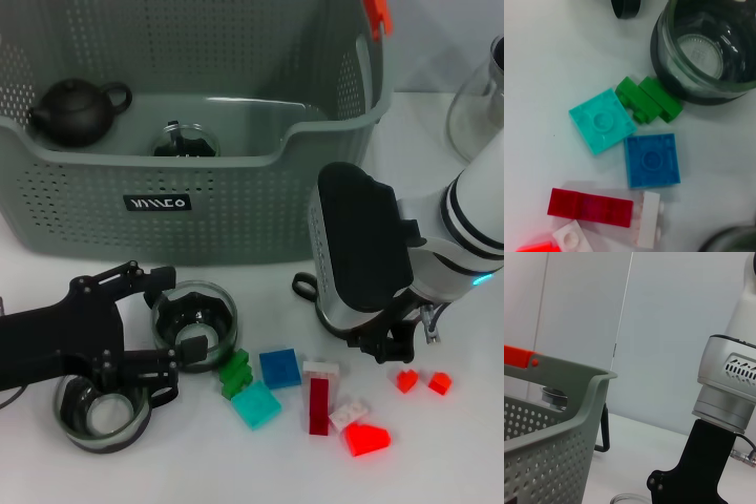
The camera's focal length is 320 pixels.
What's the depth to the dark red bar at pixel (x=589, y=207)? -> 18.3 cm
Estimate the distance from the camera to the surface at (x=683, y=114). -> 21.7 cm
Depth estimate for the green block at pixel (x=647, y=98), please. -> 20.1 cm
